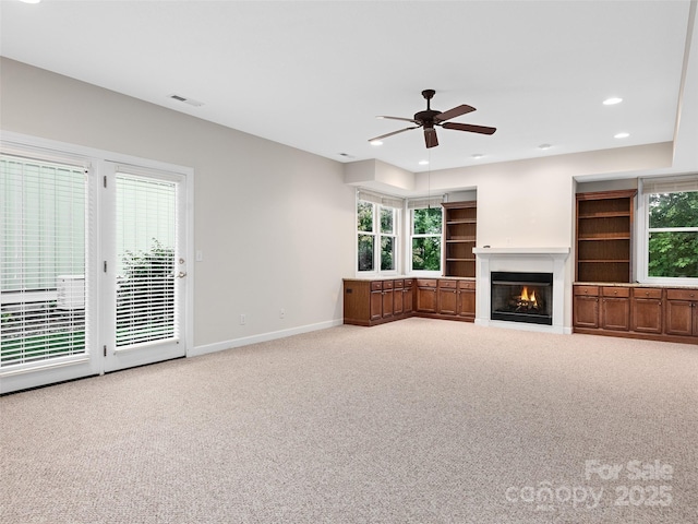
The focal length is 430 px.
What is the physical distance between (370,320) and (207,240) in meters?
3.04

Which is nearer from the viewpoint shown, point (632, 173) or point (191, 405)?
point (191, 405)

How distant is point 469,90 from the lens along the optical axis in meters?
4.14

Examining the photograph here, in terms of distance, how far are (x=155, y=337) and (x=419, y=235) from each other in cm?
580

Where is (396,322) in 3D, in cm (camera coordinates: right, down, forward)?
(84, 107, 757)

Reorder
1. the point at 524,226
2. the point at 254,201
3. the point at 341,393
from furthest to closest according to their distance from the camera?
1. the point at 524,226
2. the point at 254,201
3. the point at 341,393

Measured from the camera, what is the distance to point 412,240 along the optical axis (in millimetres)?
9086

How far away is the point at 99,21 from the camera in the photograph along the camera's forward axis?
2.97 m

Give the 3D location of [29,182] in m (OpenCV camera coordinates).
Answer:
(-2.75, -0.68, 3.68)

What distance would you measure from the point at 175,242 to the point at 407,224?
5.34 meters

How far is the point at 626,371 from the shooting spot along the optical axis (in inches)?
173

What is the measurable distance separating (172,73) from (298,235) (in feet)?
9.94

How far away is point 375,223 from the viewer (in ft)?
27.4

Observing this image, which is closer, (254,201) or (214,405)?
(214,405)

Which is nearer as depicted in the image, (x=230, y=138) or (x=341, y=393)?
(x=341, y=393)

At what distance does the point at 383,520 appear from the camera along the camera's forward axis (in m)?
1.88

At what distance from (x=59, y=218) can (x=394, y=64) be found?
326 cm

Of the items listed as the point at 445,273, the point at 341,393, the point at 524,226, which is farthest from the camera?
the point at 445,273

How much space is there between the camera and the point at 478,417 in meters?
3.11

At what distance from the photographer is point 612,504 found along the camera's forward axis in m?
2.03

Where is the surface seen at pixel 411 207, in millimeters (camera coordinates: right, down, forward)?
(1321, -1137, 9000)

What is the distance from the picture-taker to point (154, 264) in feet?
15.1

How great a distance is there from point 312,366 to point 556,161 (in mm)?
5062
